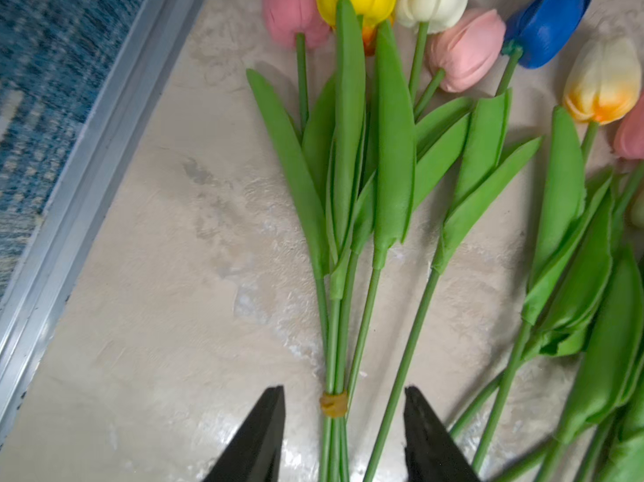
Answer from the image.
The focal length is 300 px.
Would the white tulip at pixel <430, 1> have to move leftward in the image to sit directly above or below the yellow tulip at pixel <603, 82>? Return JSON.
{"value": "no"}

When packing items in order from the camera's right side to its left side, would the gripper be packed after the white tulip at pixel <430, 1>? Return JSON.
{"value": "yes"}

